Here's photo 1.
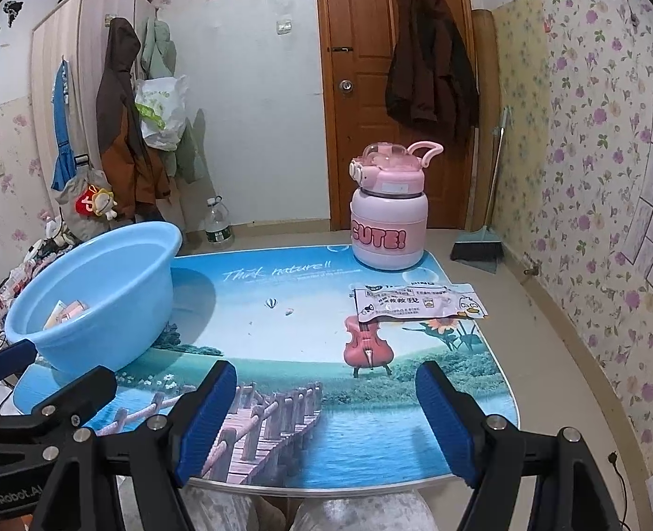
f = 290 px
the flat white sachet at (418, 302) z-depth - 30.1 centimetres
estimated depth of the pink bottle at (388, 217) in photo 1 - 34.1 centimetres
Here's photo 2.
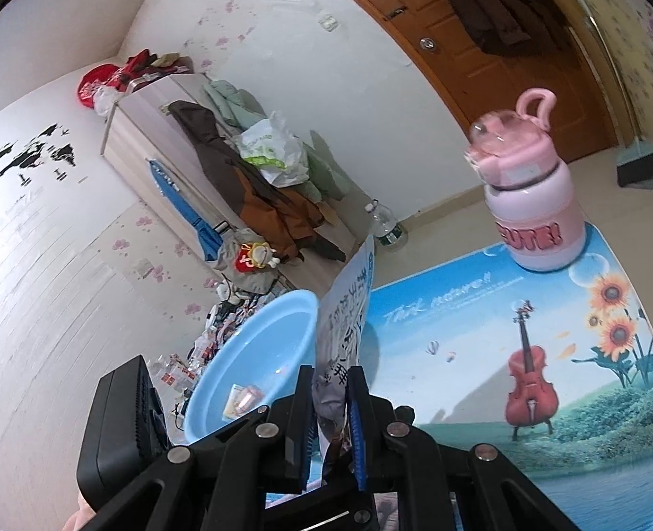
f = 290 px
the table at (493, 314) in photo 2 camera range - 27.0 centimetres
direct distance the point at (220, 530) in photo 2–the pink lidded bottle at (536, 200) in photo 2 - 31.5 centimetres
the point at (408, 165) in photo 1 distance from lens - 33.1 centimetres
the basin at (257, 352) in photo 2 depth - 47.6 centimetres
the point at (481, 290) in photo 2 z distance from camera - 31.0 centimetres
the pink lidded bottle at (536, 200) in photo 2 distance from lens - 22.3 centimetres
